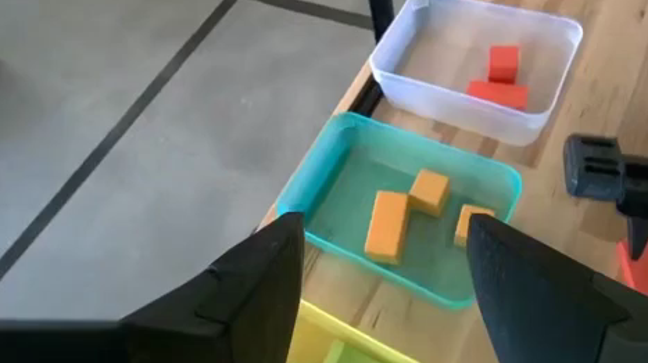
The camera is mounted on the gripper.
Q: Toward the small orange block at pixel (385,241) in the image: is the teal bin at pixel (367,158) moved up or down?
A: down
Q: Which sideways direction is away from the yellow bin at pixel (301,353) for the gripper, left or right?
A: right
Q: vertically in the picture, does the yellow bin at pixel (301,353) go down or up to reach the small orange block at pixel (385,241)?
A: up
